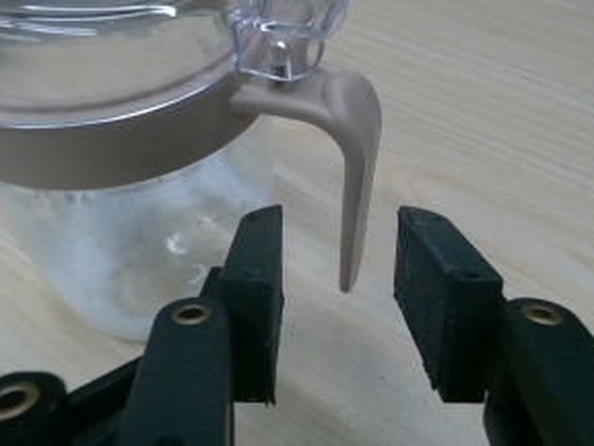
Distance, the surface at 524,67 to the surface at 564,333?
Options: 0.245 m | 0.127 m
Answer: 0.245 m
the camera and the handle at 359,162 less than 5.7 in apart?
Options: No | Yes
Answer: Yes
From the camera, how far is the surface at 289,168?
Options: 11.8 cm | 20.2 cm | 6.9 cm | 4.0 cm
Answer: 20.2 cm
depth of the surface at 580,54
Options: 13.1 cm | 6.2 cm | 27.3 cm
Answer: 27.3 cm
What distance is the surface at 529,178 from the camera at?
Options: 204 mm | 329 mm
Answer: 204 mm
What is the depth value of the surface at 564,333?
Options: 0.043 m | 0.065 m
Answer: 0.065 m
